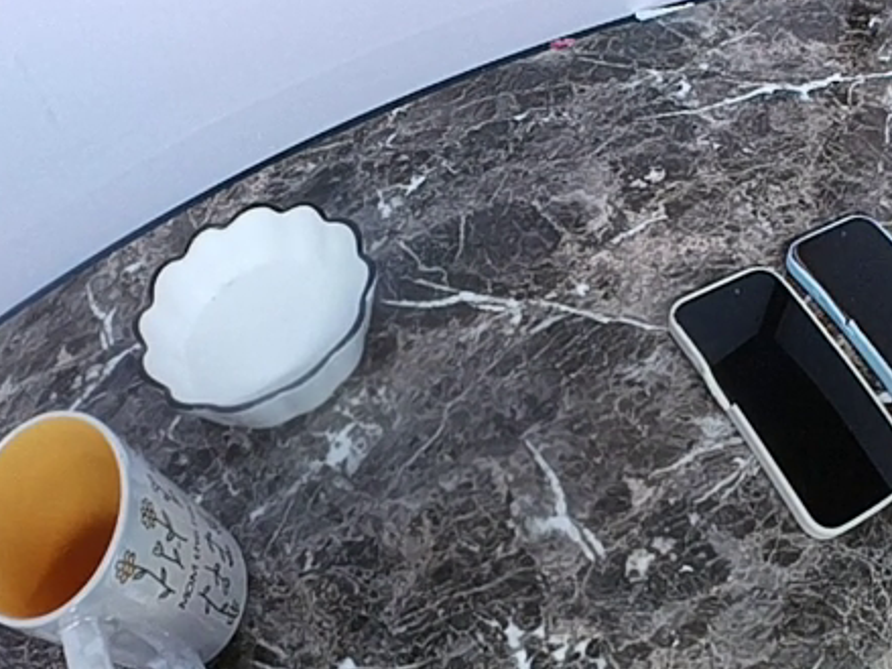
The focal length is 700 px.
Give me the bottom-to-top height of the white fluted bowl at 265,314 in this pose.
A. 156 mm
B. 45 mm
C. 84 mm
B. 45 mm
